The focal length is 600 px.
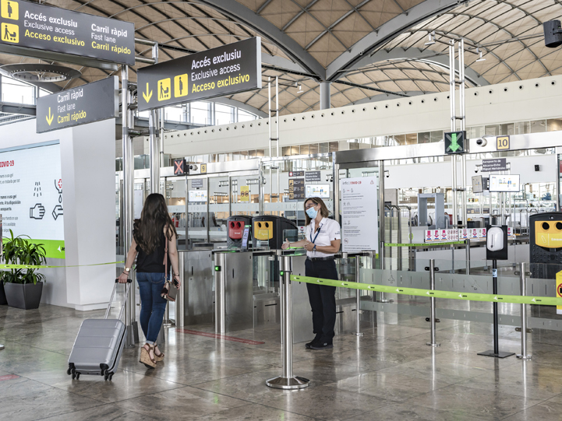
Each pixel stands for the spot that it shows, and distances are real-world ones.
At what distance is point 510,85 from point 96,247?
56.0ft

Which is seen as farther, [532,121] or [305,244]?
[532,121]

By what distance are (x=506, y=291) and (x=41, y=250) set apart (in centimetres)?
724

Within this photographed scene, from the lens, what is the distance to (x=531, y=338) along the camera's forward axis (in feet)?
22.9

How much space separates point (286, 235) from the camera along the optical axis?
30.0 feet

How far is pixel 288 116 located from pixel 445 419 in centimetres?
2455

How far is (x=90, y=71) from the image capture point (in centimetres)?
3275

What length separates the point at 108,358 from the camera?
16.4 ft

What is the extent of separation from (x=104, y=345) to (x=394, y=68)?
34.4m

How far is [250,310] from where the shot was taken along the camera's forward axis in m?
7.82

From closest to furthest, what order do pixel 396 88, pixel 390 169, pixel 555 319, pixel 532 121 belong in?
pixel 555 319
pixel 532 121
pixel 390 169
pixel 396 88

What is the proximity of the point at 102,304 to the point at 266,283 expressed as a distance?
116 inches

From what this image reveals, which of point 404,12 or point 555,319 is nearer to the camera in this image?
point 555,319

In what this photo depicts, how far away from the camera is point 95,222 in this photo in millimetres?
9309

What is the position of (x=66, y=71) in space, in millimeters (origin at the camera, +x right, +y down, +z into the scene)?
(-3297, -2134, 9131)

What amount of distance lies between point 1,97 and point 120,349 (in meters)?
31.7

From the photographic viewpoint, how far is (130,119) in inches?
364

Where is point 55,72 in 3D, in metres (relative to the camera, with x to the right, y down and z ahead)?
(-3.50, -2.14, 9.21)

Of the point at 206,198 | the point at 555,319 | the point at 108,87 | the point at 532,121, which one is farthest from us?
the point at 532,121

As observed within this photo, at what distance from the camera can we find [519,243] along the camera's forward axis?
44.5 ft

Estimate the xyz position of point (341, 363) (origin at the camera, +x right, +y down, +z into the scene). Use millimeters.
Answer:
(570, 1452, 5681)

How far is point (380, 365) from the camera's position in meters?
5.57

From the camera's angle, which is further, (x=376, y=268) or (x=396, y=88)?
(x=396, y=88)
